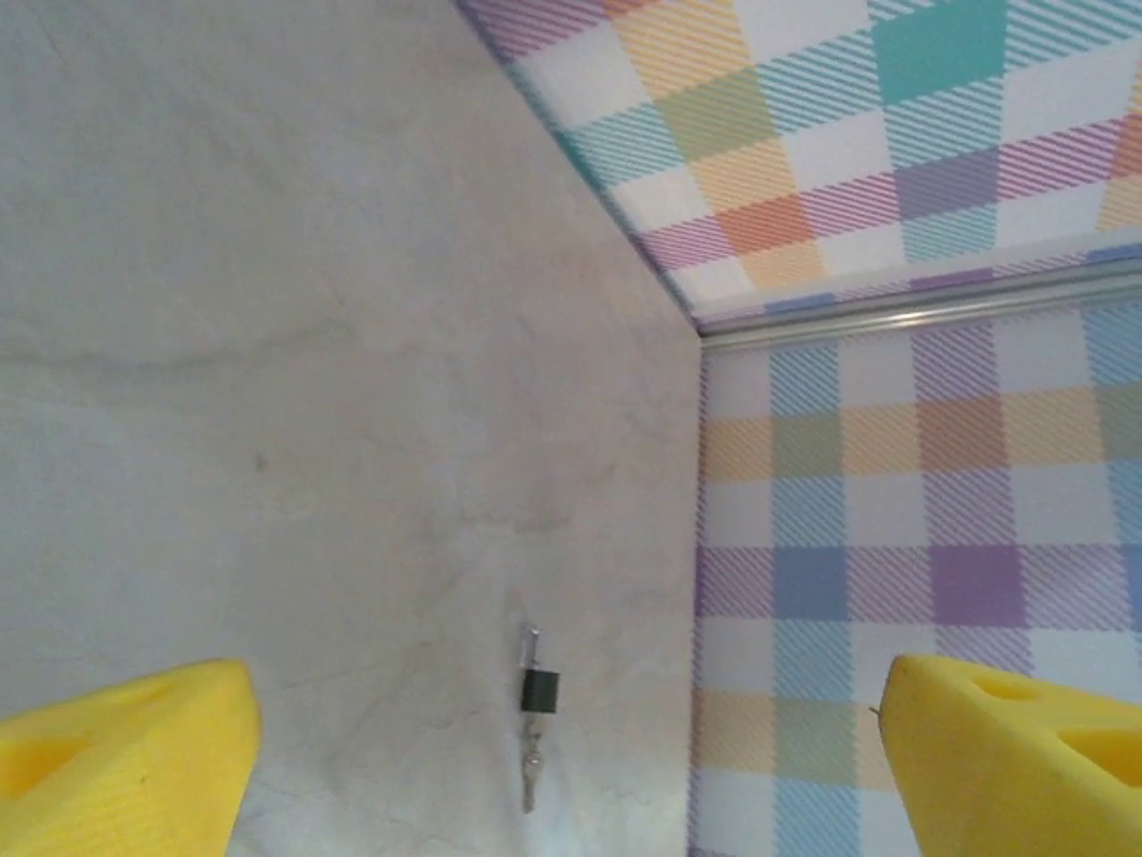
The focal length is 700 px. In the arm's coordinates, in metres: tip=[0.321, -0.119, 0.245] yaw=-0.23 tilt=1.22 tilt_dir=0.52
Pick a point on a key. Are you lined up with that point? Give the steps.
Key: at (532, 691)
Going straight down, the gripper lands: left of the picture
Offset right in the picture: about 0.364 m
Offset up in the picture: about -0.046 m
Picture right, in the arm's axes = (cos(yaw), sin(yaw)) = (cos(-0.23), sin(-0.23)) = (0.974, -0.228)
Picture up, in the arm's axes = (-sin(yaw), cos(yaw)) = (0.228, 0.974)
Move = offset right * picture right + offset up * picture up = 0.364 * (0.974, -0.228) + (-0.046) * (0.228, 0.974) = (0.344, -0.128) m
New position = tip + move = (0.321, -0.119) + (0.344, -0.128) = (0.665, -0.247) m
Length of the move = sqrt(0.344^2 + (-0.128)^2) = 0.367 m
Lined up (within 0.02 m)? 0.367 >= 0.02, so no
